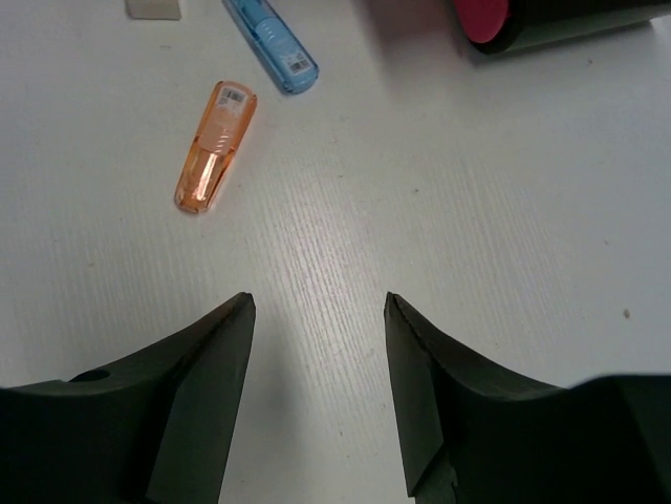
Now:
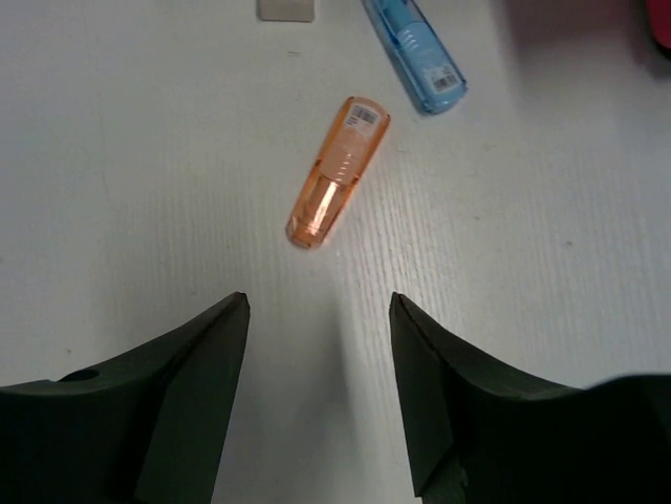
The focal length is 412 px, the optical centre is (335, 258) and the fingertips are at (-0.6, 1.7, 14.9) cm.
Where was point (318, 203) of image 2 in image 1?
[200, 173]
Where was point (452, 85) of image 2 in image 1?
[305, 68]
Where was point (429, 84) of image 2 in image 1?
[286, 68]
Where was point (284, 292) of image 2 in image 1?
[179, 255]
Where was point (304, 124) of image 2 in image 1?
[182, 108]
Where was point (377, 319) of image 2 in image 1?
[267, 269]
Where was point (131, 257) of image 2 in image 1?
[23, 238]
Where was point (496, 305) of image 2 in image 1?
[364, 245]
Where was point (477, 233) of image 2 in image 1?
[342, 189]
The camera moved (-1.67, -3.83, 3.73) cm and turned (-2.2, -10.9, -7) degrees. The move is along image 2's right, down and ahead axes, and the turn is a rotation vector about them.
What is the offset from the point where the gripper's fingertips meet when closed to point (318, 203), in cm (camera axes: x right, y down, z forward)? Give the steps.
Match in image 1: (200, 173)
Lens distortion: small
With the camera's turn undone = (200, 173) rotated by (2.2, 10.9, 7) degrees = (293, 149)
Disparity in y = 149 - 203 = -54 px
Pixels from centre = 149 - 258 = -109 px
Depth = (focal length * move down - pixels from centre * move ahead) / disparity = (412 * (-3.83) - (-109) * 3.73) / (-54) = (-1577.96 - (-406.57)) / (-54) = -1171.39 / (-54) = 21.7 cm
Right of the camera = (x - centre x) * depth / focal length = (318 - 335) * 21.7 / 412 = -0.9 cm
Down from the camera = (y - centre y) * depth / focal length = (203 - 258) * 21.7 / 412 = -2.9 cm
Offset = (right, down, depth) - fingertips = (-0.9, -2.9, 21.7) - (-0.6, 1.7, 14.9) = (-0.3, -4.6, 6.8) cm
Would the fingertips close on that exact spot? no
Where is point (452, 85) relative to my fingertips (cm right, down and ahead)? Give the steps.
Match in image 1: (305, 68)
Lens distortion: small
With the camera's turn undone = (305, 68) rotated by (2.2, 10.9, 7) degrees = (409, 49)
Disparity in x = 409 - 452 = -43 px
Pixels from centre = 409 - 335 = 74 px
Depth = (focal length * move right - pixels from centre * move ahead) / disparity = (412 * (-1.67) - 74 * 3.73) / (-43) = (-688.04 - 276.02) / (-43) = -964.06 / (-43) = 22.4 cm
Right of the camera = (x - centre x) * depth / focal length = (452 - 335) * 22.4 / 412 = 6.4 cm
Down from the camera = (y - centre y) * depth / focal length = (85 - 258) * 22.4 / 412 = -9.4 cm
Offset = (right, down, depth) - fingertips = (6.4, -9.4, 22.4) - (-0.6, 1.7, 14.9) = (7.0, -11.1, 7.5) cm
Would the fingertips close on that exact spot? no
